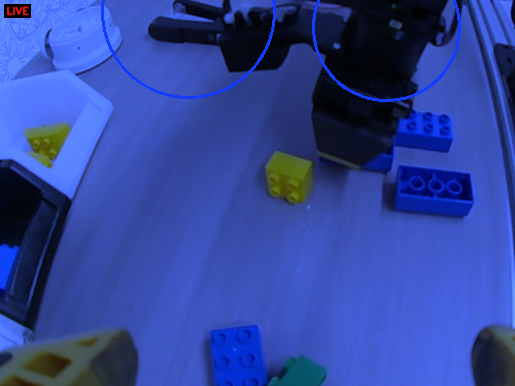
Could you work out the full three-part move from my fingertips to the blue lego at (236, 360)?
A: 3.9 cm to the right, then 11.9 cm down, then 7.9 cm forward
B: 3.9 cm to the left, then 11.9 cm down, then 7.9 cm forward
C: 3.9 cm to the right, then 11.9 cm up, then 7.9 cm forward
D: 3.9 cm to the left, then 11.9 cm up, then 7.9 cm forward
B
